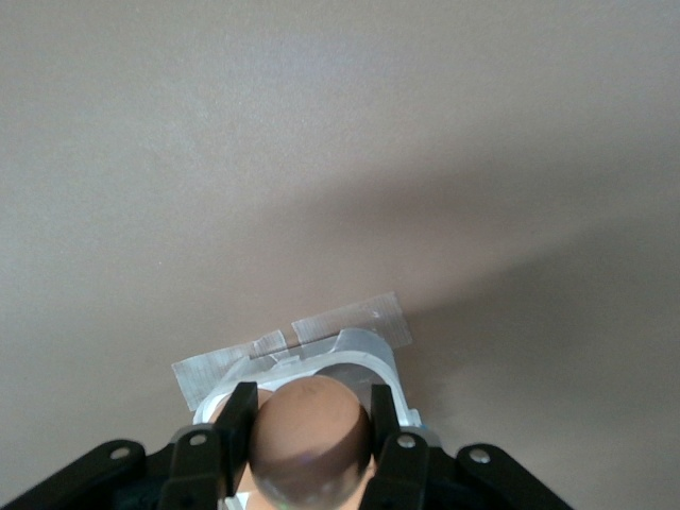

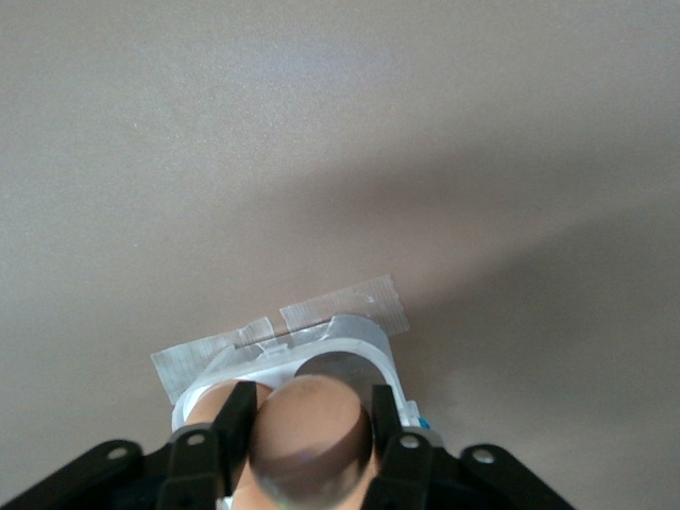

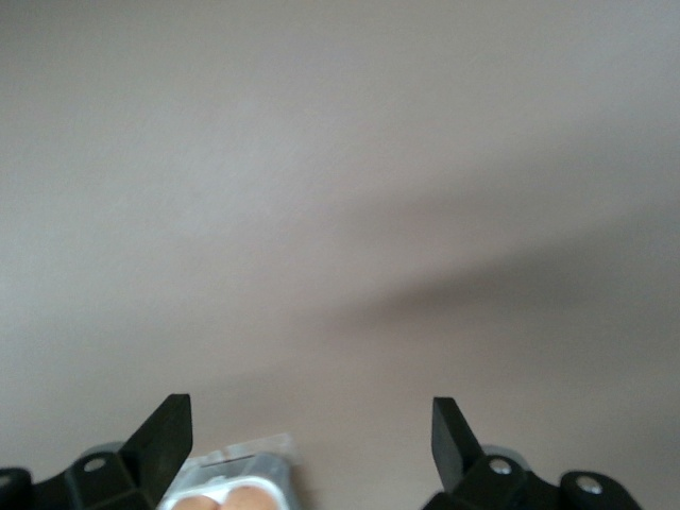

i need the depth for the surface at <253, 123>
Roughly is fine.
Somewhere near 11 inches.
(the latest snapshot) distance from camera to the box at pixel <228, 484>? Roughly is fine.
About 12 inches.
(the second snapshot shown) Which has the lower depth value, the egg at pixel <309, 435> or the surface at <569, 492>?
The nearer one is the egg at pixel <309, 435>.
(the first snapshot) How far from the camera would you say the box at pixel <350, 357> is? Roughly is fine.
7 inches or so.
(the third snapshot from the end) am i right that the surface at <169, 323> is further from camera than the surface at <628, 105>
Yes.
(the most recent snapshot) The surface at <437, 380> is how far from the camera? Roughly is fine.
The camera is 12 inches from the surface at <437, 380>.
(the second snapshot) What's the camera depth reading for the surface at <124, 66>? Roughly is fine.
Approximately 7 inches.
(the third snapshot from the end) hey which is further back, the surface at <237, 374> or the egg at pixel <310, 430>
Looks like the surface at <237, 374>.
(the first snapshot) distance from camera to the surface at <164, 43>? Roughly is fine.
8 inches, roughly.
